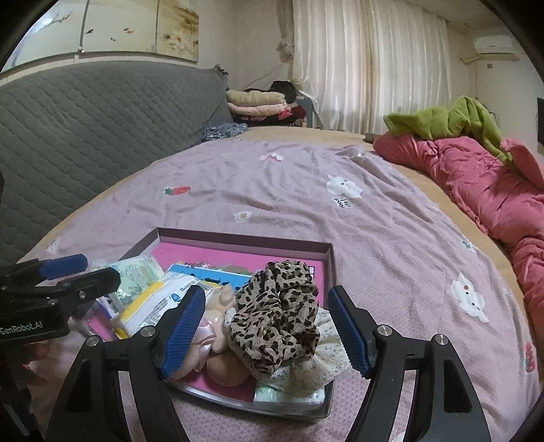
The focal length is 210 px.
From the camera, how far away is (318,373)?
114 millimetres

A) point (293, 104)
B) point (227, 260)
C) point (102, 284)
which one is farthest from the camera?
point (293, 104)

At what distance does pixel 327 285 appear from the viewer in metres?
0.250

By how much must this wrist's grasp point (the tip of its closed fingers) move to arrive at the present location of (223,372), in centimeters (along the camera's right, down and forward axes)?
(-3.6, 7.2, 0.7)

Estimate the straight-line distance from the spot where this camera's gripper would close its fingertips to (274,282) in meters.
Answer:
0.035

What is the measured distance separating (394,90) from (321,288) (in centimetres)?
284.9

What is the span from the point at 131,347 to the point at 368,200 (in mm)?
485

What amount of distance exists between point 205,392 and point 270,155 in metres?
0.715

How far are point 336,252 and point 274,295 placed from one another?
18.4 cm

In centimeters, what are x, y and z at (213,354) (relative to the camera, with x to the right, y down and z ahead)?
(-4.4, 9.5, 14.1)

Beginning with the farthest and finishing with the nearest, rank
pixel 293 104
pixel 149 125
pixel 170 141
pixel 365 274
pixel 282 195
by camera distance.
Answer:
pixel 293 104 > pixel 170 141 > pixel 149 125 > pixel 282 195 > pixel 365 274

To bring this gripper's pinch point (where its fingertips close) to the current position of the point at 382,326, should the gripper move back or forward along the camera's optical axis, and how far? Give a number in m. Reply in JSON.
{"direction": "back", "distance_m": 0.056}

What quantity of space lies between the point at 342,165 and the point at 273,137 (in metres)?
0.615

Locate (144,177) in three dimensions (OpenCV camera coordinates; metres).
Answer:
(-0.426, -0.192, 0.615)

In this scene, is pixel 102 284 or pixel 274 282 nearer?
pixel 102 284

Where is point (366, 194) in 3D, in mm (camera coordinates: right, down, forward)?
(233, -92, 459)

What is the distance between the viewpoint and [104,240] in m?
0.334

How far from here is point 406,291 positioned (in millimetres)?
229

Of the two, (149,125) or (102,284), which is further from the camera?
(149,125)

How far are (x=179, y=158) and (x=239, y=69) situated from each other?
88.34 inches

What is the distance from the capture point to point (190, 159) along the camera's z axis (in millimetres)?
713

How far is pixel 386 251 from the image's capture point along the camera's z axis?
296mm

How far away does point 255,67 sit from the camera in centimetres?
204.4

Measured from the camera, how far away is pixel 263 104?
1.558 metres

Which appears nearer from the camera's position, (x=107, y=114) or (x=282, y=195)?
(x=282, y=195)

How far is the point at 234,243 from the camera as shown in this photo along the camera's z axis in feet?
1.053

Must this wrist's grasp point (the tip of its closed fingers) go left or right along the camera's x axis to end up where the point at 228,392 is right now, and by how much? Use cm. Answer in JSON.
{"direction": "left", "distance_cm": 3.7}
